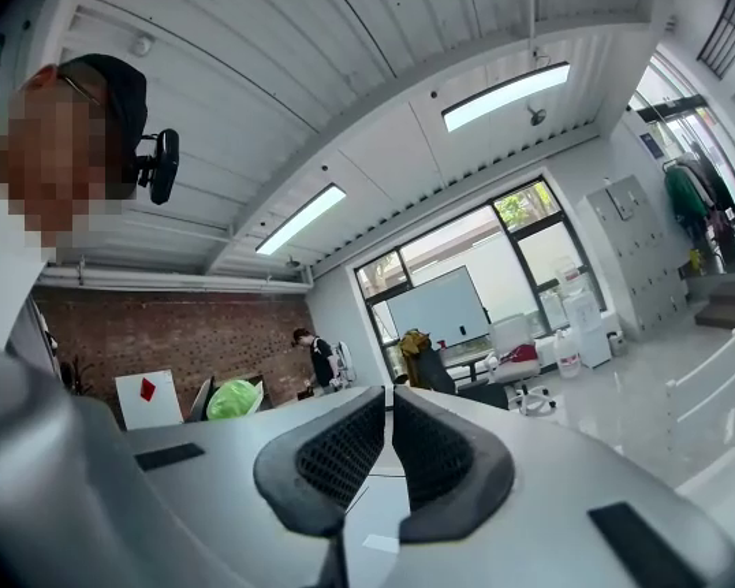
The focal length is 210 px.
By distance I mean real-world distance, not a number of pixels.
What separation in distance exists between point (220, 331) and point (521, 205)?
455.6 centimetres

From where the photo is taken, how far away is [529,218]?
2.32 m

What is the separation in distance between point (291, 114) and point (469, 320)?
8.524ft

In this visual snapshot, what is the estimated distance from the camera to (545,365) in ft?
6.54

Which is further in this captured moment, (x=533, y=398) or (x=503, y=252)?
(x=503, y=252)

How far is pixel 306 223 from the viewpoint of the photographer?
1910mm

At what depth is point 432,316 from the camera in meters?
2.48

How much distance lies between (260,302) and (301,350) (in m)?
1.07

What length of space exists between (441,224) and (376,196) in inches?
48.28

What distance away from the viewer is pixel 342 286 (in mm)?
3628

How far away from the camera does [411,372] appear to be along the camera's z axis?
67.15 inches

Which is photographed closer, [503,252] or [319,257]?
[503,252]

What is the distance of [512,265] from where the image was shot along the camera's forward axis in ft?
8.07

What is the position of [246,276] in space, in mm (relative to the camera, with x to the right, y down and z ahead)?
(-2007, -271, 3191)

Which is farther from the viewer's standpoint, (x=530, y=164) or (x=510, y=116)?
(x=530, y=164)

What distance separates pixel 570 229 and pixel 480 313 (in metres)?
1.85

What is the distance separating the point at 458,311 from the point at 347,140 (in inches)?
81.94

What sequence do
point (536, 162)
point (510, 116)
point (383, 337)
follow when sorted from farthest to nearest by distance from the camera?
point (383, 337) > point (536, 162) > point (510, 116)

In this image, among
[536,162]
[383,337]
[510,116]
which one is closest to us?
[510,116]

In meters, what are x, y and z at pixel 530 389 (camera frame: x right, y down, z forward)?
(1.871, 1.131, 1.867)

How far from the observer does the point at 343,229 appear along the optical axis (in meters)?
2.92

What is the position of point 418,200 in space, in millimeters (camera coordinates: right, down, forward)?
(721, -1344, 2730)

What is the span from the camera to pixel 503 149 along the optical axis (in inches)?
76.90
